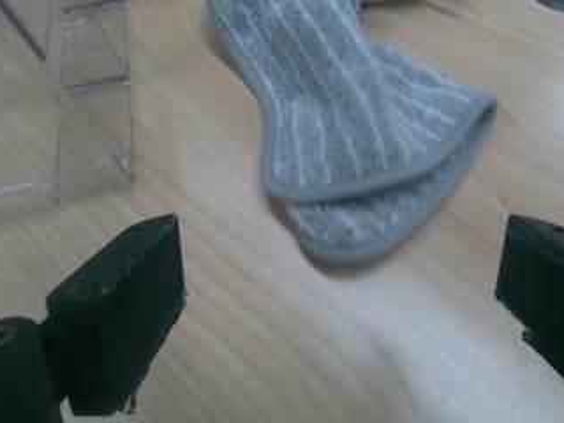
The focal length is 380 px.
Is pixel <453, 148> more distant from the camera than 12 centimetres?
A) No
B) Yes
B) Yes

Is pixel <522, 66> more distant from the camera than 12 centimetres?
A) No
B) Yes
B) Yes

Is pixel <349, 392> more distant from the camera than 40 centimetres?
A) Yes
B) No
B) No

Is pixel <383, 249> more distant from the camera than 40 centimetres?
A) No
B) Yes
A) No

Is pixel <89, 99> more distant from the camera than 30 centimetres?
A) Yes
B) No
B) No

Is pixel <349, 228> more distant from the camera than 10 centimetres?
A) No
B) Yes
B) Yes

